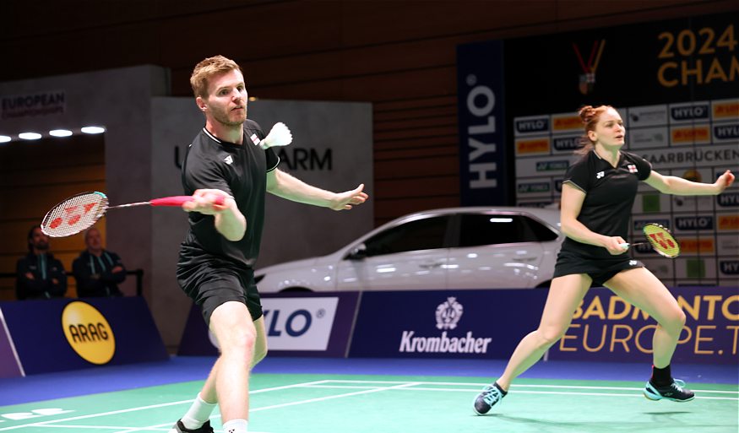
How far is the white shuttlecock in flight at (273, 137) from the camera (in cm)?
518.0
